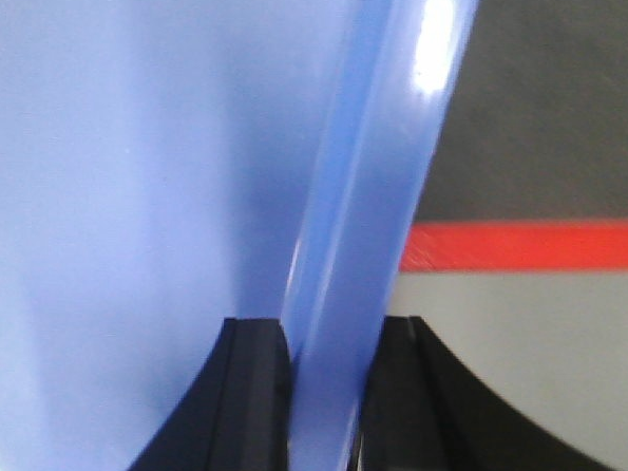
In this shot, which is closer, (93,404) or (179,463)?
(179,463)

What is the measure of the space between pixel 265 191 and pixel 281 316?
39mm

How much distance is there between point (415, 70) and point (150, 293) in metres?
0.10

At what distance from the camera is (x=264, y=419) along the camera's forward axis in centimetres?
8.0

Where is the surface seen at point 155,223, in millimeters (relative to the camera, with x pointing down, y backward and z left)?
(-4, -155, 47)

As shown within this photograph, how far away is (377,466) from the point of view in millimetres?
77

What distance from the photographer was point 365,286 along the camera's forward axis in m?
0.10

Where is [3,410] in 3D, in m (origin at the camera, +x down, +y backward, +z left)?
(0.054, -0.165, 0.095)

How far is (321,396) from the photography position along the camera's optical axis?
10.5 cm

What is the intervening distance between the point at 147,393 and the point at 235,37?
113 mm

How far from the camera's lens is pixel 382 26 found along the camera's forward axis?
0.12 m

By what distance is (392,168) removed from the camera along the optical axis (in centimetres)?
10.7

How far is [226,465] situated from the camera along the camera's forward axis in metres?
0.07

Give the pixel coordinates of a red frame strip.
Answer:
[530, 246]

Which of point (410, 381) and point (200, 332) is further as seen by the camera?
point (200, 332)

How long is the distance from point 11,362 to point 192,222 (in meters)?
0.07

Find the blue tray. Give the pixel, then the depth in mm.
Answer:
(119, 186), 151 mm

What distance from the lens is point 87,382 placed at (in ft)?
0.55
